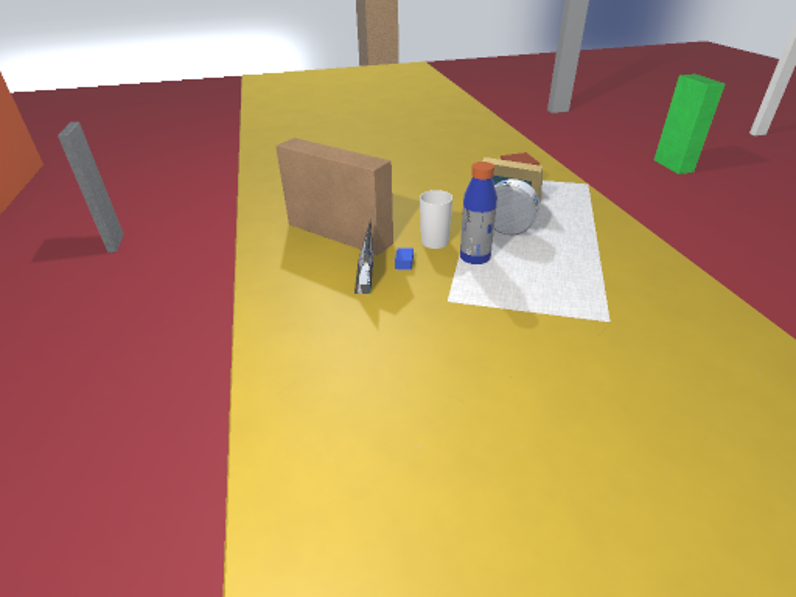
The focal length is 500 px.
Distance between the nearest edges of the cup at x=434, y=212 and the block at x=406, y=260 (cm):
3.7cm
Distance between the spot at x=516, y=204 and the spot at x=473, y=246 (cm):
11.1cm
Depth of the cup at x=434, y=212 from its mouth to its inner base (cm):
7.0cm
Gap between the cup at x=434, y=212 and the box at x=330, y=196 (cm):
4.2cm
